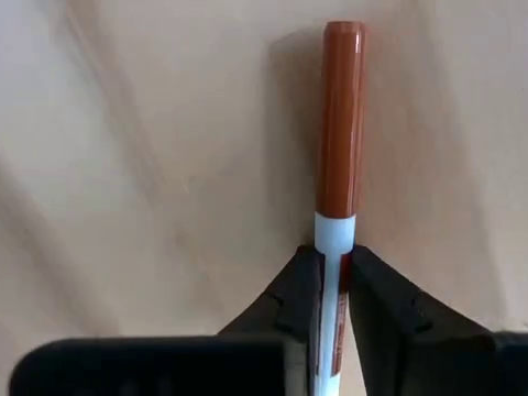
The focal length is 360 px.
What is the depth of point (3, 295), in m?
0.116
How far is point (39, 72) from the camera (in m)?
0.090
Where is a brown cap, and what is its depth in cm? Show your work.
Location: (344, 33)
Endpoints: (337, 217), (345, 22)
Size in the image = √((345 - 337)² + (217 - 22)²) = 195 px
True size ≈ 4.5 cm
Depth = focal length × true size / size in the image = 360 × 4.5 / 195 = 8.3 cm
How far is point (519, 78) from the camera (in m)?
0.088
